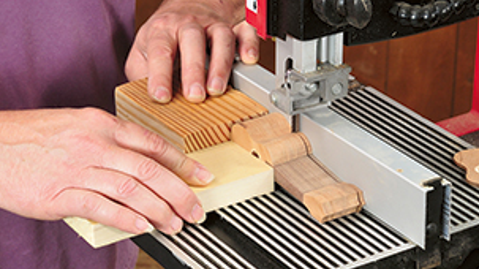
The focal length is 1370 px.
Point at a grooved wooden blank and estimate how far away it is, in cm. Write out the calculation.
Location: (185, 114)
Edge pixels: (116, 108), (266, 113)
Span in pixels = sqrt((266 - 116)^2 + (113 - 108)^2) = 150 px
Actual span ≈ 12.0 cm
Depth = focal length * actual span / span in pixels = 1370 * 12.0 / 150 = 109.6 cm
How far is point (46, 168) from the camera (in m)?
0.997
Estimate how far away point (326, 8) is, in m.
0.930
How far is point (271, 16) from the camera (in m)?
0.964
